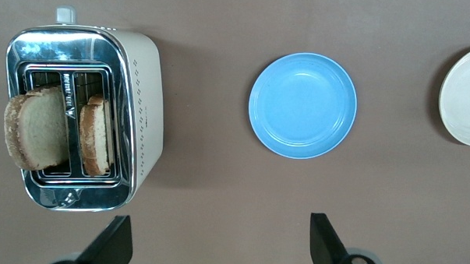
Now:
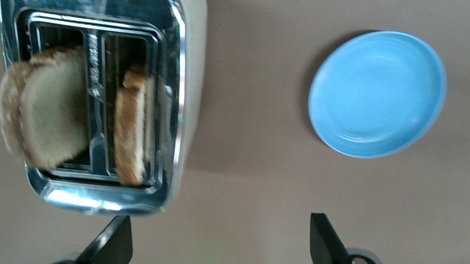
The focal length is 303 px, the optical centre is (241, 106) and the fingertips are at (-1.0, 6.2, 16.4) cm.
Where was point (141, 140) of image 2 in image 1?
[101, 140]
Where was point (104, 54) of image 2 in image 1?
[74, 86]
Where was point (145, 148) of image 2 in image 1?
[108, 151]
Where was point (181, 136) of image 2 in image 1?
[134, 140]
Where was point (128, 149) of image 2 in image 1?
[89, 144]
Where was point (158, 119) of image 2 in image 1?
[115, 128]
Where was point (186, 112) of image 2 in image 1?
[137, 122]
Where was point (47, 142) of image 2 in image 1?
[37, 150]
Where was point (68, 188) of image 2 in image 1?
[54, 188]
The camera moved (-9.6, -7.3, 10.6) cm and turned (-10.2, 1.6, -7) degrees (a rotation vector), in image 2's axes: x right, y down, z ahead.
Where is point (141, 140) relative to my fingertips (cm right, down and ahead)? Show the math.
Match in image 1: (101, 140)
Lens distortion: small
With the camera's turn undone = (101, 140) rotated by (10.2, -1.6, 7) degrees = (91, 68)
Disparity in y = 68 - 140 = -72 px
Pixels from centre = 68 - 106 = -38 px
Depth = (focal length * move down - pixels from centre * move ahead) / disparity = (303 * (-7.3) - (-38) * 10.6) / (-72) = (-2211.9 - (-402.8)) / (-72) = -1809.1 / (-72) = 25.1 cm
Right of the camera = (x - centre x) * depth / focal length = (141 - 241) * 25.1 / 303 = -8.3 cm
Down from the camera = (y - centre y) * depth / focal length = (140 - 106) * 25.1 / 303 = 2.8 cm
Offset = (right, down, depth) - fingertips = (-8.3, 2.8, 25.1) - (-1.0, 6.2, 16.4) = (-7.3, -3.4, 8.7) cm
Between the fingers? no
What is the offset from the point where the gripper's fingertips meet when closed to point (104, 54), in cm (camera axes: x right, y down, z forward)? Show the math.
Match in image 1: (74, 86)
Lens distortion: small
With the camera's turn undone = (74, 86) rotated by (10.2, -1.6, 7) degrees = (64, 8)
Disparity in y = 8 - 54 = -46 px
Pixels from centre = 8 - 106 = -98 px
Depth = (focal length * move down - pixels from centre * move ahead) / disparity = (303 * (-7.3) - (-98) * 10.6) / (-46) = (-2211.9 - (-1038.8)) / (-46) = -1173.1 / (-46) = 25.5 cm
Right of the camera = (x - centre x) * depth / focal length = (104 - 241) * 25.5 / 303 = -11.5 cm
Down from the camera = (y - centre y) * depth / focal length = (54 - 106) * 25.5 / 303 = -4.4 cm
Offset = (right, down, depth) - fingertips = (-11.5, -4.4, 25.5) - (-1.0, 6.2, 16.4) = (-10.5, -10.6, 9.1) cm
Between the fingers? no
